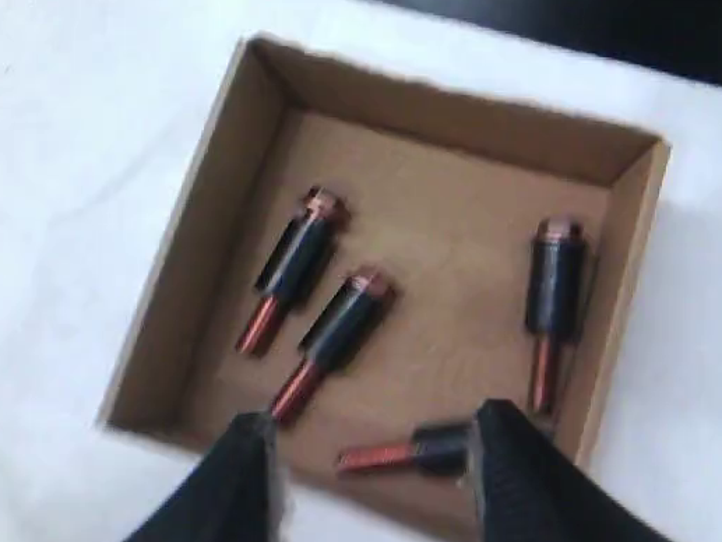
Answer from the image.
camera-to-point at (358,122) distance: 29cm.
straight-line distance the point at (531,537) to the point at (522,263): 20cm.
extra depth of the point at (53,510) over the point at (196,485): 18cm.
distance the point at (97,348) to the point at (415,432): 13cm.
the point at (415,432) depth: 27cm.
